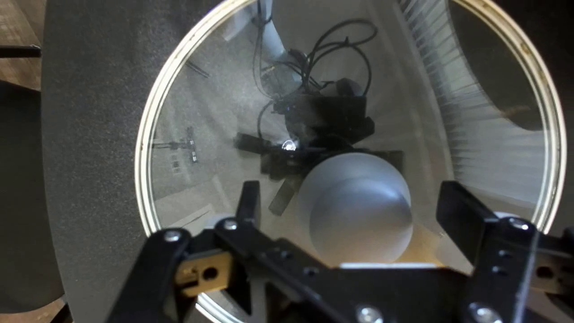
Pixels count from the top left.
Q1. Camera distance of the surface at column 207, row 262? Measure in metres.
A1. Its depth is about 0.112 m.

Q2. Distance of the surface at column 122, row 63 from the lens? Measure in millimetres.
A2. About 204 mm from the camera.

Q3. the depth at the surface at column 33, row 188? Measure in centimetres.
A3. The camera is 52.3 cm from the surface at column 33, row 188.

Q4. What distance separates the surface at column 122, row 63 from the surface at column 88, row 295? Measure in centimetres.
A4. Roughly 18.1 cm.

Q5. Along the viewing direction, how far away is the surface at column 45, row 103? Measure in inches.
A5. I'd estimate 8.4 in.

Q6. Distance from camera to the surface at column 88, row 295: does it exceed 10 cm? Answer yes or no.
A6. yes

